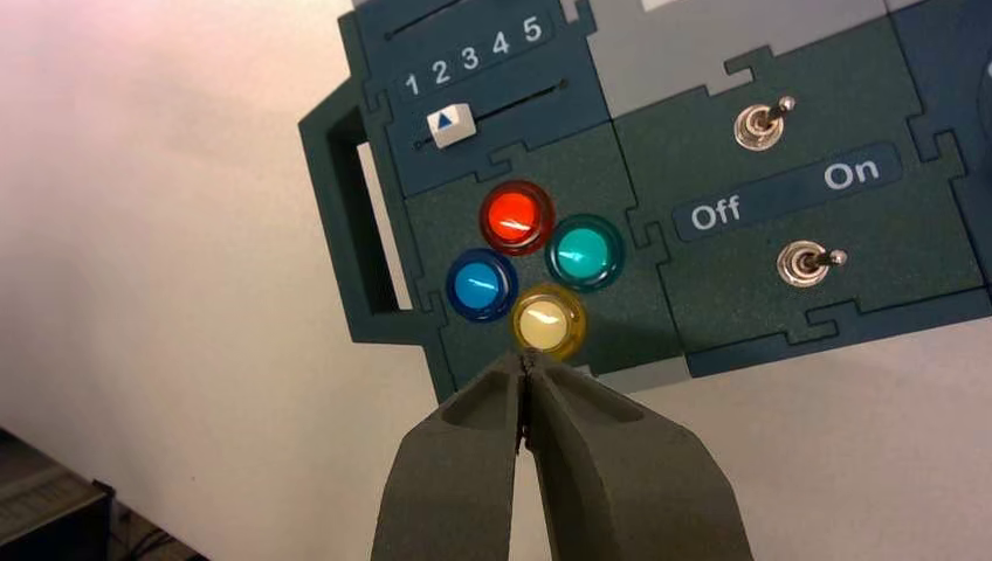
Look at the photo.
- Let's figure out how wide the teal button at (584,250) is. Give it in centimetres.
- I'd say 3.0 centimetres.
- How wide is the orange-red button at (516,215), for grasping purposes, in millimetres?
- I'd estimate 32 millimetres.
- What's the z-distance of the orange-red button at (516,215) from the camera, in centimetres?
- I'd estimate 20.8 centimetres.
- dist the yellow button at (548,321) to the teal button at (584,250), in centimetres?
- Estimated: 3.3 centimetres.
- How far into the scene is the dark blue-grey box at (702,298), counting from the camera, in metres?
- Close to 0.191 metres.
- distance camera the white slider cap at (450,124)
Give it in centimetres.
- It's about 20.8 centimetres away.
